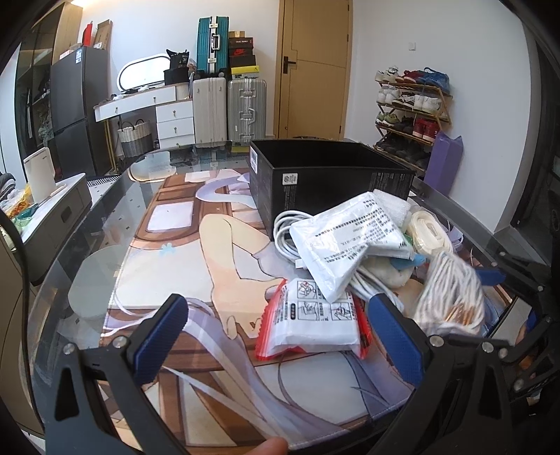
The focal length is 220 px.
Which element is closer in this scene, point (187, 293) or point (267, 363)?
point (267, 363)

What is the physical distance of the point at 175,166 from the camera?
15.90 inches

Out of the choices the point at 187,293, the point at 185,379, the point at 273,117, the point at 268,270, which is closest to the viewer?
the point at 185,379

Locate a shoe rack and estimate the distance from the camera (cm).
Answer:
(410, 105), 119.0 cm

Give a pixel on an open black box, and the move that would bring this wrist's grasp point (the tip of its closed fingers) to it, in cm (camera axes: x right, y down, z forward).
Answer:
[329, 175], offset (4.6, -8.6, 5.5)

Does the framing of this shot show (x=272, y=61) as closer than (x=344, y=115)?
Yes

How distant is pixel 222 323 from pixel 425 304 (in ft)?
0.464

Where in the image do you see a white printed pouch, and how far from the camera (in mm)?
(347, 242), 139 mm

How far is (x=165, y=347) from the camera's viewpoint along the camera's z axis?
0.239ft

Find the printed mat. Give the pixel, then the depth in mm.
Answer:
(168, 280), 161 mm

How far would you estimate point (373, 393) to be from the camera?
0.094 metres

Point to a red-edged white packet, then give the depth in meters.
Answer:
(315, 326), 0.113 meters

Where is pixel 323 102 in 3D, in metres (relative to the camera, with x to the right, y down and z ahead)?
(0.542, -1.594, 2.235)

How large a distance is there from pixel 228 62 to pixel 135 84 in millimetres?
1007

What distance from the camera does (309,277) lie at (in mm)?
176

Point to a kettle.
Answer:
(40, 175)

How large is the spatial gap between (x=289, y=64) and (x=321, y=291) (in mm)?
2586

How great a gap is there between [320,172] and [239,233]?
10.2 cm

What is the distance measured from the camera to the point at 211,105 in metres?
1.562

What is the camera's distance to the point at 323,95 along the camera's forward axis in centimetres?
217.8

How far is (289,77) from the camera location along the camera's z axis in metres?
1.965

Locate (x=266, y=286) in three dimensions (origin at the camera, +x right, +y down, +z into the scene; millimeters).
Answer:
(-10, 42, 165)

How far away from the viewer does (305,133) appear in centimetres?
245.1
